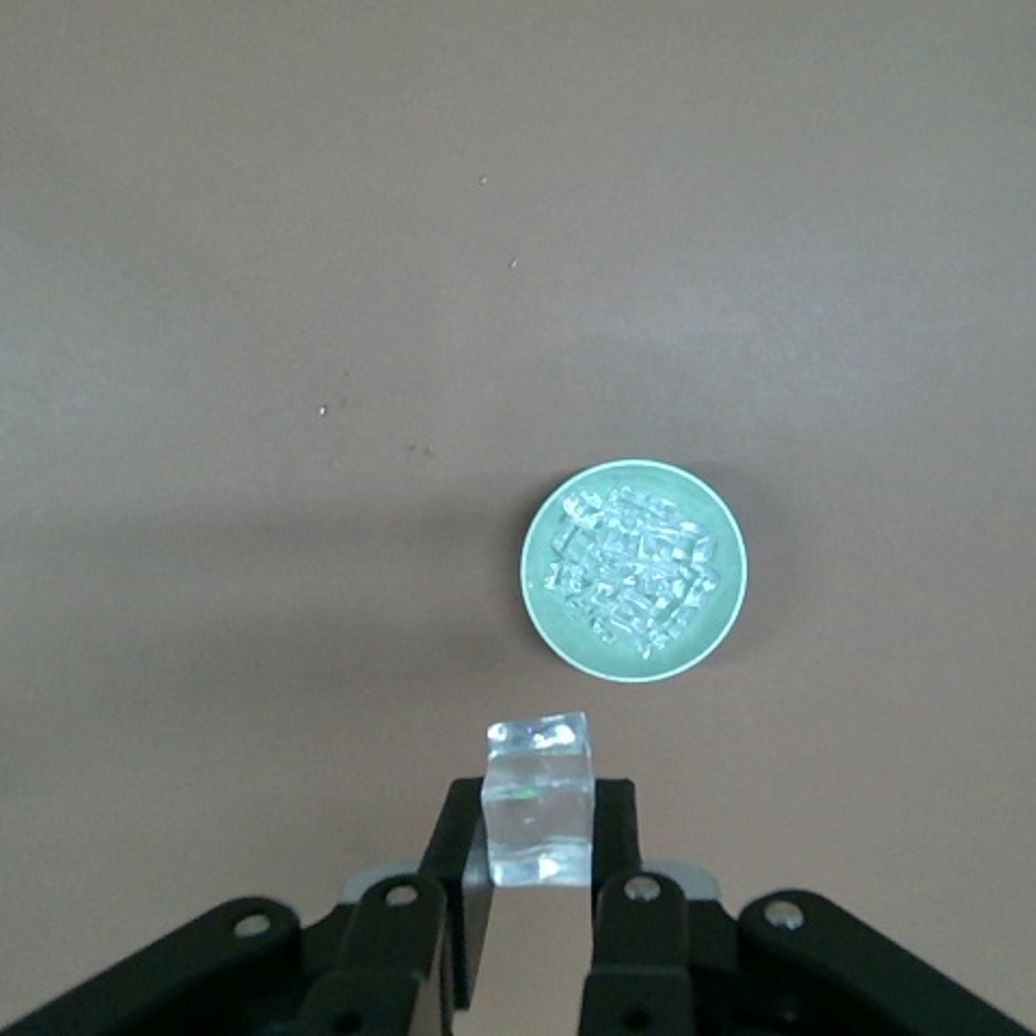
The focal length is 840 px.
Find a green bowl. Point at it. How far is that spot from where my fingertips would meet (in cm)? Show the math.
Where the fingertips would meet: at (541, 825), depth ≈ 16.4 cm
Green bowl: at (570, 635), depth ≈ 52.3 cm
Ahead = object depth - fingertip depth = 52.3 - 16.4 = 35.9 cm
Right of the fingertips ≈ -0.5 cm
Down from the fingertips ≈ 1.2 cm
Distance = √(ahead² + right² + down²) = √(35.9² + (-0.5)² + 1.2²) = 35.9 cm
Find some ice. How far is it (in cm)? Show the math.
Pixel: (540, 786)
Edges: (482, 799), (592, 799)
Apparent size = 592 - 482 = 110 px
True size ≈ 1.9 cm
Distance from the camera = focal length · true size / apparent size = 840 · 1.9 / 110 = 14.5 cm
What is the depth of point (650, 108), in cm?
51.6
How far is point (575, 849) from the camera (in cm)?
14.4
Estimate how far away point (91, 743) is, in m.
0.565
